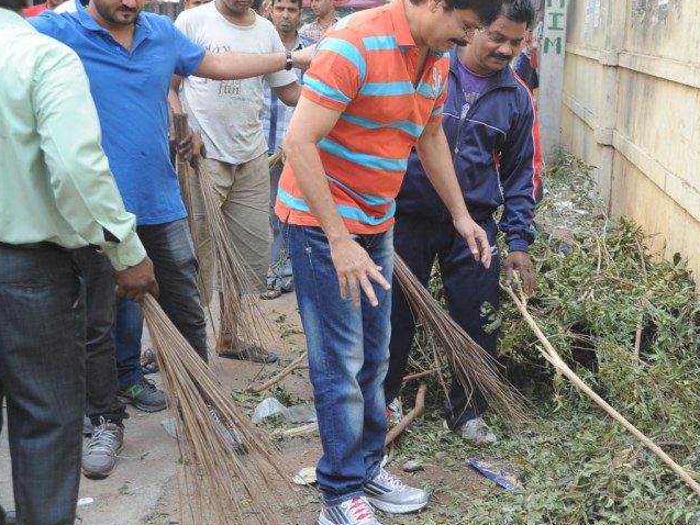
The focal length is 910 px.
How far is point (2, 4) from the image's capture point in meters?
2.61

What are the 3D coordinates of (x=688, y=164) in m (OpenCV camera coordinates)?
(1.82, -0.53, 4.74)

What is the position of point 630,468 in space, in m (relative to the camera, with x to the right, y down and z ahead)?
(0.96, 0.71, 3.07)

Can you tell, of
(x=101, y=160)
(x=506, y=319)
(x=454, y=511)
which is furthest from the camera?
(x=506, y=319)

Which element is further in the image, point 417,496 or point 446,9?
point 417,496

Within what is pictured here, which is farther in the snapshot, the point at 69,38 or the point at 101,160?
the point at 69,38

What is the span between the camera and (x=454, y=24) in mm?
2739

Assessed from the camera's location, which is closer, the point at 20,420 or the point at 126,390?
the point at 20,420

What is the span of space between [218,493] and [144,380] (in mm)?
1697

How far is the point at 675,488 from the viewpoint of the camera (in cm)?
295

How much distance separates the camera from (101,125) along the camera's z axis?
11.6 feet

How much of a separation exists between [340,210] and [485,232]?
93cm

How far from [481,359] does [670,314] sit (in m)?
0.87

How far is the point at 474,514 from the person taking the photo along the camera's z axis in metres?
3.19

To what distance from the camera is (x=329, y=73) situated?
2694 mm

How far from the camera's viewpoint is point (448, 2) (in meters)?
2.70

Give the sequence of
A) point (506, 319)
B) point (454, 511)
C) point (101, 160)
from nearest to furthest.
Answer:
point (101, 160) → point (454, 511) → point (506, 319)

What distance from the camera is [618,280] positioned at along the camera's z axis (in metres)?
4.43

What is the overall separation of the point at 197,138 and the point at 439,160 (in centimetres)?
146

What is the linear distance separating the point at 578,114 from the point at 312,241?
23.6 ft

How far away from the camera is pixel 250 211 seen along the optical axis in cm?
513

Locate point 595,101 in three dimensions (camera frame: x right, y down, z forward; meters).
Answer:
(2.28, -1.50, 8.28)

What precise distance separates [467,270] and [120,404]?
5.23ft
